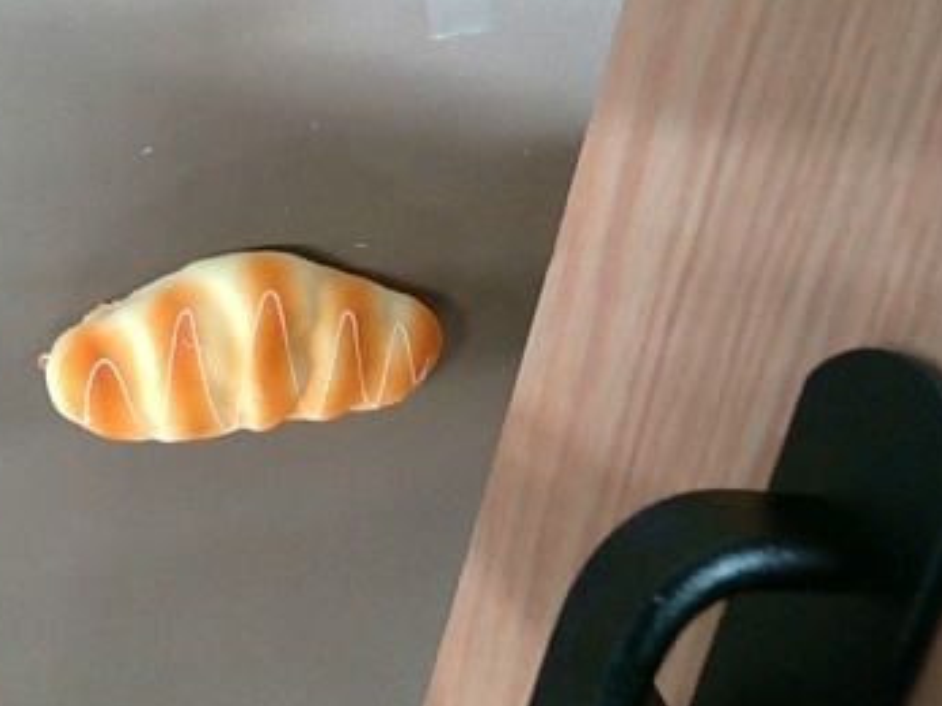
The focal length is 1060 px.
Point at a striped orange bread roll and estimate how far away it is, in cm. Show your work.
Pixel: (245, 348)
Opposite edges: (43, 377), (434, 309)
Size in pixels = √((434 - 43)² + (377 - 309)²) = 397 px
True size ≈ 13.6 cm
Distance = focal length · true size / size in pixels = 1060 · 13.6 / 397 = 36.3 cm
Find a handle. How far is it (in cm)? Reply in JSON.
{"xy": [623, 704], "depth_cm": 12.3}
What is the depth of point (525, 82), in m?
0.38
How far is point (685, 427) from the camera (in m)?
0.17
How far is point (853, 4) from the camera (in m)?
0.15
